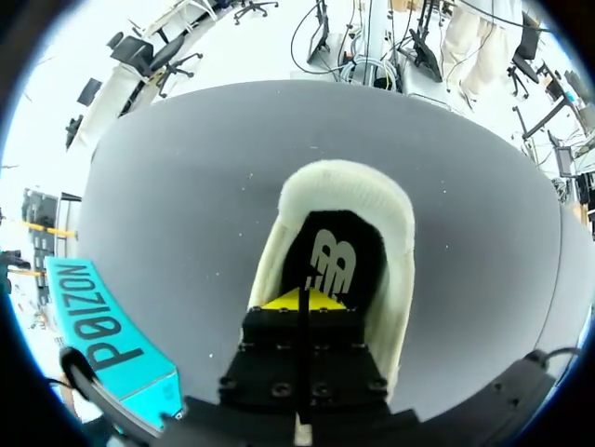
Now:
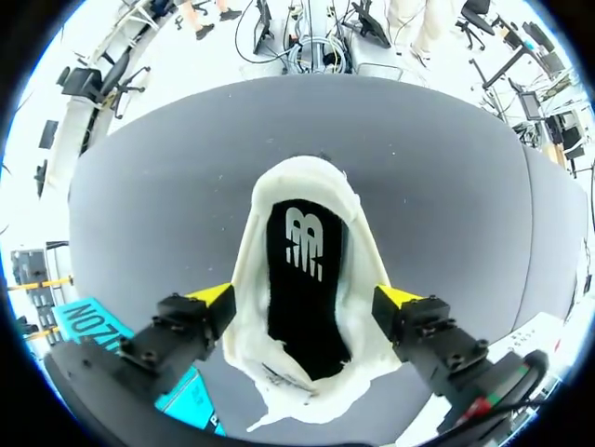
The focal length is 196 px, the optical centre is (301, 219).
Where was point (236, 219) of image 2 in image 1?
[257, 225]
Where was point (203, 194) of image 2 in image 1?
[226, 189]
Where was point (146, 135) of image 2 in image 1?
[182, 115]
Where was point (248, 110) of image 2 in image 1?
[295, 111]
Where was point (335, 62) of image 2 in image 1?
[385, 88]
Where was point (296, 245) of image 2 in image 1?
[319, 275]
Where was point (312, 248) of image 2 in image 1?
[338, 282]
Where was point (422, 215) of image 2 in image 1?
[457, 264]
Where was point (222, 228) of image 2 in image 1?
[239, 232]
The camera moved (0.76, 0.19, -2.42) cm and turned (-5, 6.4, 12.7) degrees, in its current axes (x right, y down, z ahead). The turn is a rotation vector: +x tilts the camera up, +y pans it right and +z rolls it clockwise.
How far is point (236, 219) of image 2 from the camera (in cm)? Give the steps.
In image 1: (257, 225)
Lens distortion: small
Without the rotation = (257, 225) rotated by (5, -6.4, -12.7) degrees = (234, 220)
Disparity in x = 234 - 236 = -2 px, too small to triangulate
Depth: about 20.3 cm
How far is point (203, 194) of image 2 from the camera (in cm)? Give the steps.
In image 1: (226, 189)
Lens distortion: too large to triangulate
Depth: about 20.8 cm
